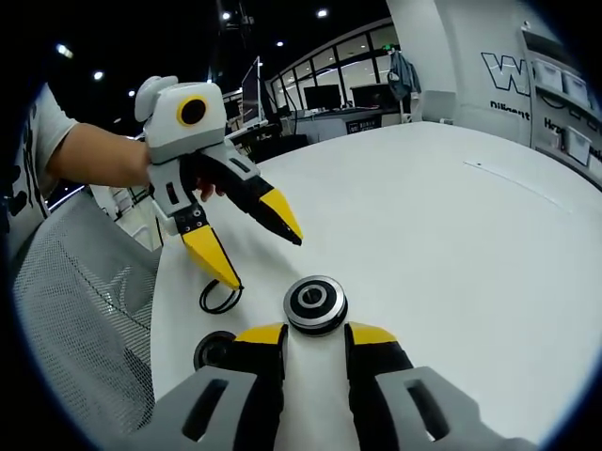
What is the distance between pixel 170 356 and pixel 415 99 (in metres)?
2.55

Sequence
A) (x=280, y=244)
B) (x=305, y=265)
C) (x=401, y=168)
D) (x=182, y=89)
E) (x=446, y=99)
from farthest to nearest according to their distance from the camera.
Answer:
1. (x=446, y=99)
2. (x=401, y=168)
3. (x=280, y=244)
4. (x=305, y=265)
5. (x=182, y=89)

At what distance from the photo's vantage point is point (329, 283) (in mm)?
133

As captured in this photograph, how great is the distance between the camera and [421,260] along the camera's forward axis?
0.15 meters

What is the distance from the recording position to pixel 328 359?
10.5 cm

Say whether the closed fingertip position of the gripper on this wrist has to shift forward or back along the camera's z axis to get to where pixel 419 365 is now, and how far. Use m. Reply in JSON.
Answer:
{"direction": "back", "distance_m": 0.042}

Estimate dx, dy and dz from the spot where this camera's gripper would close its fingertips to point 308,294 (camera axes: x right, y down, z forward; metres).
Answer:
(-0.005, -0.019, 0.004)

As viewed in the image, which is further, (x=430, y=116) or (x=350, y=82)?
(x=350, y=82)

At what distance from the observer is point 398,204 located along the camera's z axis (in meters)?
0.23

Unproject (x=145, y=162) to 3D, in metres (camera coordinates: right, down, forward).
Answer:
(-0.151, -0.063, 0.128)

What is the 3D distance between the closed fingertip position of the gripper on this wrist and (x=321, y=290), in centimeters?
2.2

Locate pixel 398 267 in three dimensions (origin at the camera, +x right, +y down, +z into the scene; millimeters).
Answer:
(74, 30, 152)

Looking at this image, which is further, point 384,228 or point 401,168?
point 401,168

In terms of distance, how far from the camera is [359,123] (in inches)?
71.11

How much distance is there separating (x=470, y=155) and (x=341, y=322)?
0.49 meters

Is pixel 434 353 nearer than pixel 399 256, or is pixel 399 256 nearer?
pixel 434 353

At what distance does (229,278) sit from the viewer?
0.11 meters

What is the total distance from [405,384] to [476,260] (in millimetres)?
148

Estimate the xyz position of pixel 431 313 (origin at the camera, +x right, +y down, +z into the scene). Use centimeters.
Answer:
(8.4, 5.7, 11.0)

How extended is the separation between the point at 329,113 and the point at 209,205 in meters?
2.09

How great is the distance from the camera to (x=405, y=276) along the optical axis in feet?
0.47

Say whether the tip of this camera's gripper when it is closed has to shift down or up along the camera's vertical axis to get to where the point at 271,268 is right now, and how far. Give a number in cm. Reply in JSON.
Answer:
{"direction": "up", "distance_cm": 2.6}

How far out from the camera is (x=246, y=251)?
21.7 centimetres

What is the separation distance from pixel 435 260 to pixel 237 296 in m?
0.18

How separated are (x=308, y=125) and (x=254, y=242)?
2.32 m

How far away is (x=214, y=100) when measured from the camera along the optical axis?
129 mm

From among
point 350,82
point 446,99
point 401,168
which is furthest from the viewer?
point 350,82
